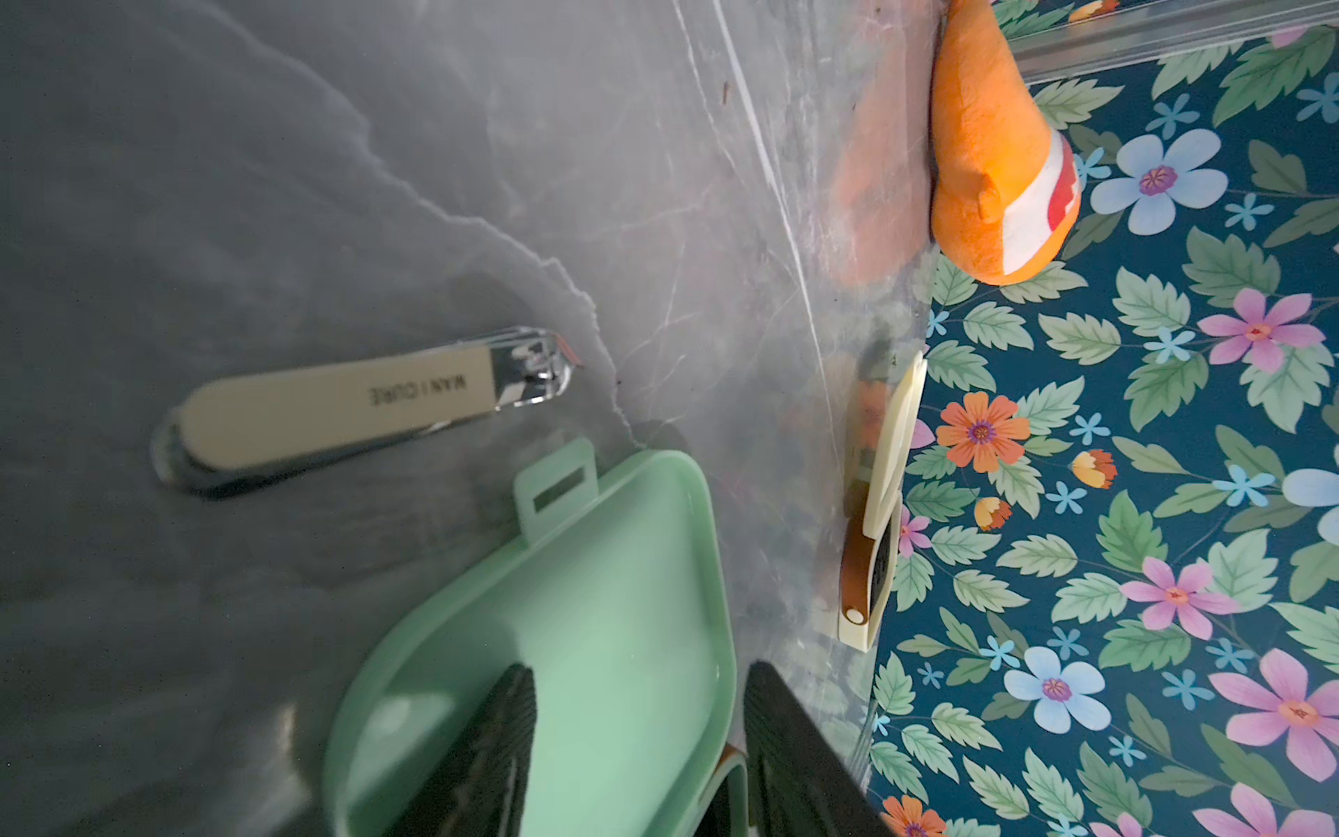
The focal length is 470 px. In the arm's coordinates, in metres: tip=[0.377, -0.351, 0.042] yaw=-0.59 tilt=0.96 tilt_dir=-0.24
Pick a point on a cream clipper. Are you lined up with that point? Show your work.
Cream clipper: pixel (342, 405)
Going straight down, the gripper lands at: (561, 638)
Error right in the image ≈ -0.040 m
Error up in the image ≈ 0.058 m
Image right, in the arm's axes = (cos(yaw), sin(yaw)) = (cos(-0.59), sin(-0.59)) = (0.831, -0.556)
Image up, in the arm's axes = (-sin(yaw), cos(yaw)) = (0.556, 0.831)
Move = error right × image right + error up × image up = -0.040 × (0.831, -0.556) + 0.058 × (0.556, 0.831) = (-0.001, 0.070) m
New position = tip + move = (0.377, -0.351) + (-0.001, 0.070) = (0.376, -0.281) m
Distance to move = √((-0.001)² + 0.070²) = 0.070 m
Lined up (within 0.02 m)? 0.070 ≥ 0.02, so no
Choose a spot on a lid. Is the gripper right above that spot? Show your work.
Lid: pixel (580, 615)
Going straight down, the gripper lands at: (561, 638)
Error right in the image ≈ 0.007 m
Error up in the image ≈ 0.002 m
Image right, in the arm's axes = (cos(yaw), sin(yaw)) = (cos(-0.59), sin(-0.59)) = (0.831, -0.556)
Image up, in the arm's axes = (-sin(yaw), cos(yaw)) = (0.556, 0.831)
Move = error right × image right + error up × image up = 0.007 × (0.831, -0.556) + 0.002 × (0.556, 0.831) = (0.007, -0.002) m
New position = tip + move = (0.377, -0.351) + (0.007, -0.002) = (0.384, -0.353) m
Distance to move = √(0.007² + (-0.002)²) = 0.007 m
Lined up (within 0.02 m)? 0.007 < 0.02, so yes
